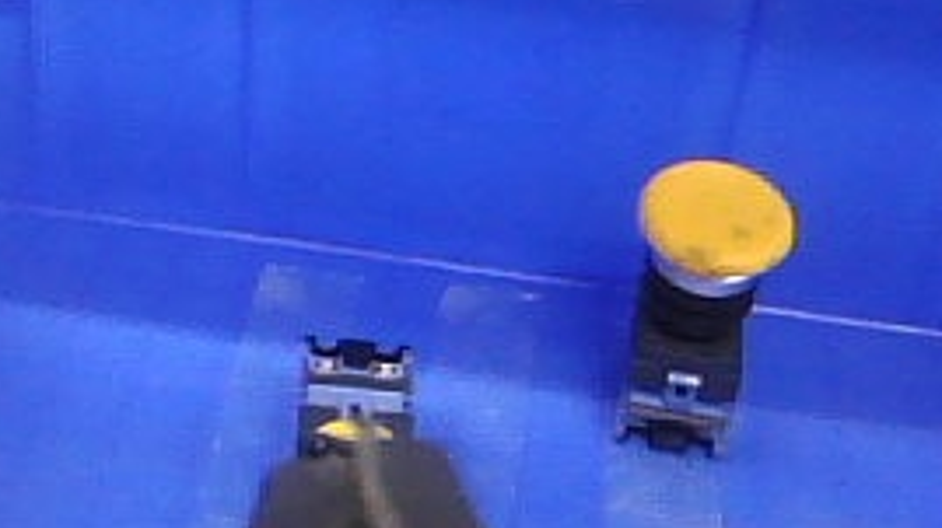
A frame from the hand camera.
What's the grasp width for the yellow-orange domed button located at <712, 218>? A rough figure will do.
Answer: 4 cm.
